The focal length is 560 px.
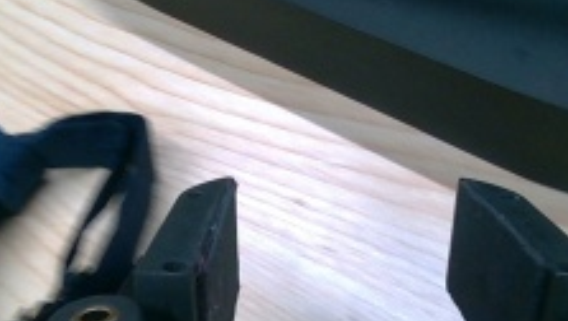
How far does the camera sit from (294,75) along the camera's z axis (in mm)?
186

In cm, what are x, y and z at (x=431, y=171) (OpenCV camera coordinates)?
(4.2, 0.3, 15.7)

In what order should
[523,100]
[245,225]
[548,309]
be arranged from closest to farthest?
[548,309], [523,100], [245,225]

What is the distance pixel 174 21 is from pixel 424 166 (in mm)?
108

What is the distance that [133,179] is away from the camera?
0.473 feet

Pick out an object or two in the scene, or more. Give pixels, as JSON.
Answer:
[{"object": "bow tie", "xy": [1, 243]}, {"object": "tray", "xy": [475, 64]}]

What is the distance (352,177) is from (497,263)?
77 mm

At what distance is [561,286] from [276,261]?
8.6 cm

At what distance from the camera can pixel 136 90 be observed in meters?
0.190

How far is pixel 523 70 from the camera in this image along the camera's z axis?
17.4cm

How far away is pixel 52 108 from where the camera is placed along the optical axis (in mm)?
189

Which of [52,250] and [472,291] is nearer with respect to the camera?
[472,291]

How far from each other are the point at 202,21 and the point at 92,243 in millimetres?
88

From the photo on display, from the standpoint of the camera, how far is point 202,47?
0.653ft

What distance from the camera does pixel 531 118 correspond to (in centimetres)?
13.6

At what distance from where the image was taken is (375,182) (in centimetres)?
15.7

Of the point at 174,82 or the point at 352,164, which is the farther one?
the point at 174,82

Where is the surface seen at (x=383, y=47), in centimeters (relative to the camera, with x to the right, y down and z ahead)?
(2.7, -3.0, 15.0)
